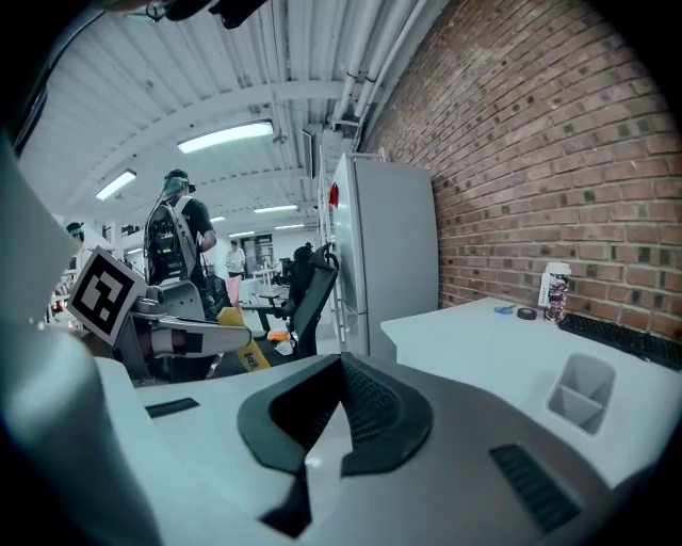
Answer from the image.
Q: which of point (x=233, y=327) and point (x=369, y=138) does the camera see from farther away
A: point (x=233, y=327)
B: point (x=369, y=138)
A: B: point (x=369, y=138)
Q: which of point (x=287, y=220) and point (x=454, y=363) does the camera see from farther away
A: point (x=454, y=363)
B: point (x=287, y=220)
A: B: point (x=287, y=220)
Q: which of point (x=212, y=170) and point (x=342, y=259) does the camera see from farther away
A: point (x=342, y=259)
B: point (x=212, y=170)
A: B: point (x=212, y=170)
Q: depth from camera for point (x=313, y=192)
A: 6.30 meters
B: 0.98 meters
C: 3.39 meters
D: 1.82 meters
A: C: 3.39 meters
Q: Distance of point (x=369, y=138) relative to point (x=342, y=259)?
A: 3.82 meters
B: 8.26 meters
C: 1.77 meters
A: C: 1.77 meters
Q: Can you measure point (x=454, y=363) to point (x=287, y=220)?
A: 2.06 meters
B: 1.09 meters
C: 3.89 meters
D: 0.58 meters
A: C: 3.89 meters
Q: Next, the distance between point (x=313, y=192) and point (x=212, y=170).
A: 8.02 meters
B: 15.54 meters
C: 2.13 meters
D: 4.13 meters
A: C: 2.13 meters
